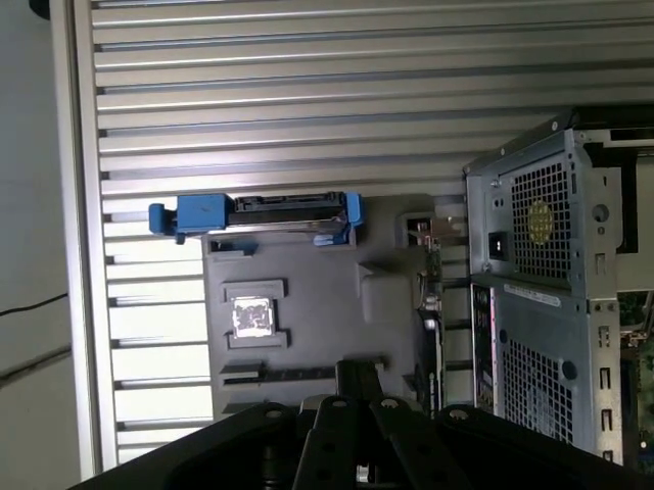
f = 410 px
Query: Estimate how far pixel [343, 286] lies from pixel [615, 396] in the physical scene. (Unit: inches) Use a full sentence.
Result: The direct distance between pixel [615, 396] and pixel [343, 286] works out to 8.5 inches.
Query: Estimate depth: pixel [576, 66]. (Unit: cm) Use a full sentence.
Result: Pixel [576, 66] lies at roughly 37.7 centimetres from the camera.
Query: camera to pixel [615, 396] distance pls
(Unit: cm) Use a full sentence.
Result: From the viewpoint of this photo, pixel [615, 396] is 20.9 centimetres away.
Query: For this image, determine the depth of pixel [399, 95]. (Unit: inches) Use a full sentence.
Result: Along the camera's viewing axis, pixel [399, 95] is 14.8 inches out.
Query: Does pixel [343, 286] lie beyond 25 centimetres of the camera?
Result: Yep
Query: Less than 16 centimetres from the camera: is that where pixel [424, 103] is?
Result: Nope
